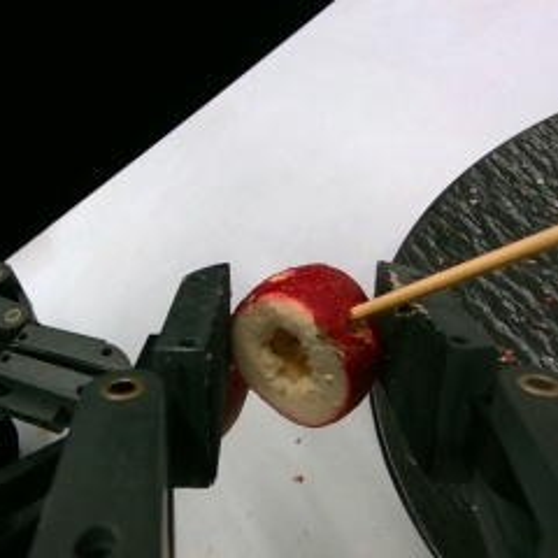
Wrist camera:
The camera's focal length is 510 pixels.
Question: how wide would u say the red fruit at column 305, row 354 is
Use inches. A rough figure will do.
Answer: Approximately 1 in.

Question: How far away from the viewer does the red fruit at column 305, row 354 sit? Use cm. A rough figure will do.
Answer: The camera is 9 cm from the red fruit at column 305, row 354.

